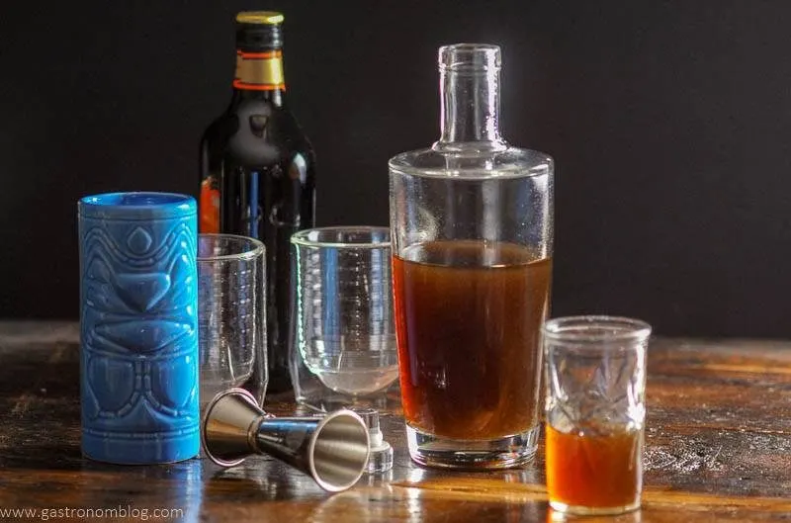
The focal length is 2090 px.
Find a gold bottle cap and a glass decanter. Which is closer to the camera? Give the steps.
Gold bottle cap: at (260, 17), depth ≈ 133.8 cm
Glass decanter: at (470, 275), depth ≈ 118.4 cm
Comparison: 118.4 < 133.8
Answer: glass decanter
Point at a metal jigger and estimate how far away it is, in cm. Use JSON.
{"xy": [286, 440], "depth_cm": 117.5}
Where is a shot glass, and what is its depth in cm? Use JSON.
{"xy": [595, 412], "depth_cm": 113.0}
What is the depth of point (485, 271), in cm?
118.7
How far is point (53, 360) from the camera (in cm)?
149.1
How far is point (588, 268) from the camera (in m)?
1.591
